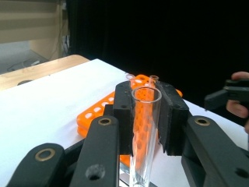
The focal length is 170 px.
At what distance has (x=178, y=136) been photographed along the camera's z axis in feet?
0.28

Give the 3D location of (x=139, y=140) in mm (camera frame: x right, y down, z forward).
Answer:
(8, 25, 91)

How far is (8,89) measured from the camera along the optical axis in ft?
1.24

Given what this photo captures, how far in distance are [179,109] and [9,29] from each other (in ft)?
5.78

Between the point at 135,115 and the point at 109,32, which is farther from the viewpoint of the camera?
the point at 109,32

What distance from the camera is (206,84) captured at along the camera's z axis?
0.96 metres

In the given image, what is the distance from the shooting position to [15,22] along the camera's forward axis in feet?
4.68

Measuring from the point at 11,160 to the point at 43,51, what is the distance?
188.0 cm

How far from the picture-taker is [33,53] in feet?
6.54

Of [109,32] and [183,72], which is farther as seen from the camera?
[109,32]

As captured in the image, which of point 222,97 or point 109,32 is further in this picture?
point 109,32

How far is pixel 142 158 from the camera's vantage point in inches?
3.79

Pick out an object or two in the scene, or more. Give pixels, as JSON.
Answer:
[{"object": "glass test tube", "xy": [145, 128]}]

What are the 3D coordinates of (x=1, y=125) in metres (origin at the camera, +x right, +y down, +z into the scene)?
(-0.215, 0.057, 0.295)

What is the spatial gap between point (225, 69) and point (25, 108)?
922 millimetres

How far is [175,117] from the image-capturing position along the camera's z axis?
8.0 cm

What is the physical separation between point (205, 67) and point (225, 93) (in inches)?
29.78

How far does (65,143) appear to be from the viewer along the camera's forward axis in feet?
0.95
